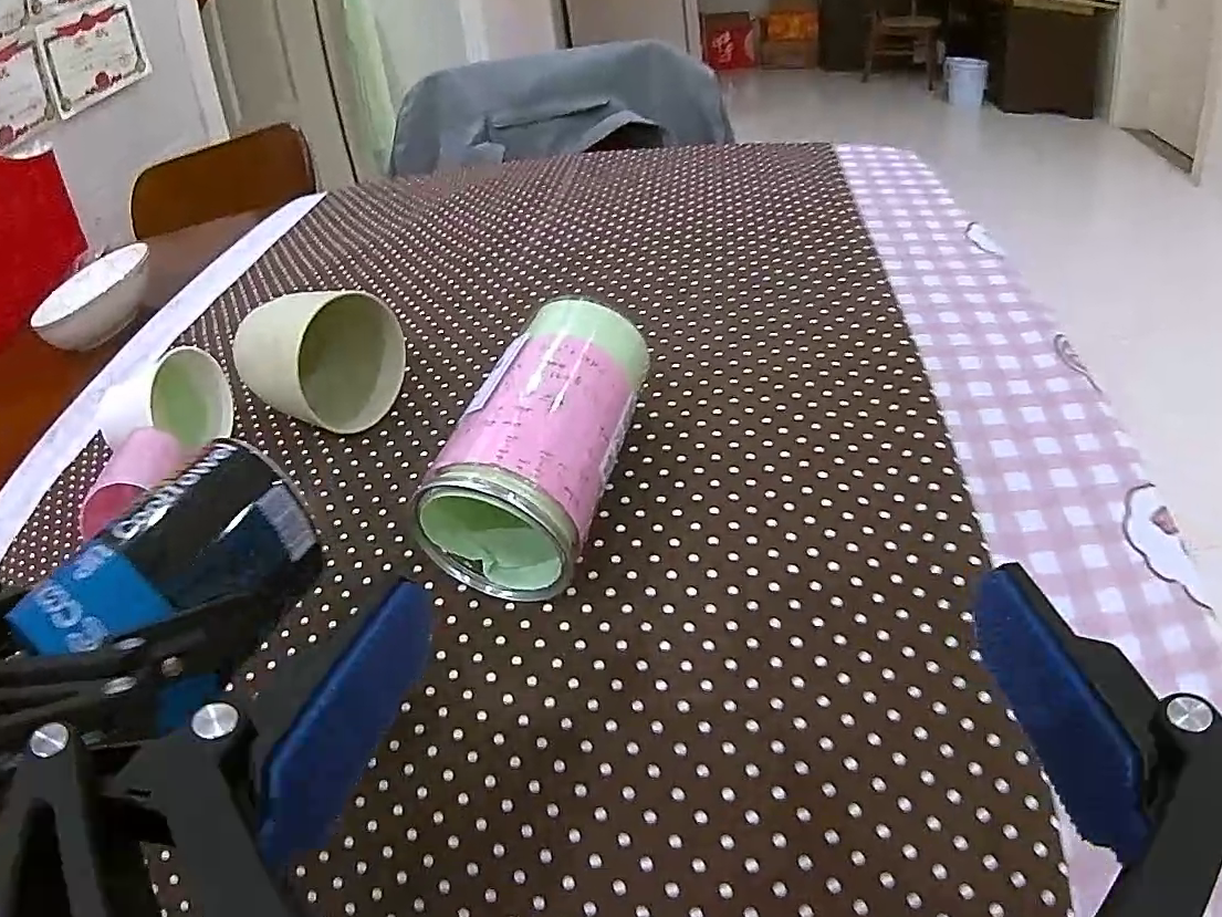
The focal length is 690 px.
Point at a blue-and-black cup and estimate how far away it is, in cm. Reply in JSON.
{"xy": [179, 553], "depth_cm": 15.4}
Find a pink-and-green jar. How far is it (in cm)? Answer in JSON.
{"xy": [533, 443], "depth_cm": 24.9}
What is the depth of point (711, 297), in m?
0.444
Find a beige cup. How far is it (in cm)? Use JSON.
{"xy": [323, 360], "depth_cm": 36.0}
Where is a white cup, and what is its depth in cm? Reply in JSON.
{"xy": [179, 393], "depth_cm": 33.4}
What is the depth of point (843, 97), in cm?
357.6
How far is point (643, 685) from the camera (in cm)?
23.1
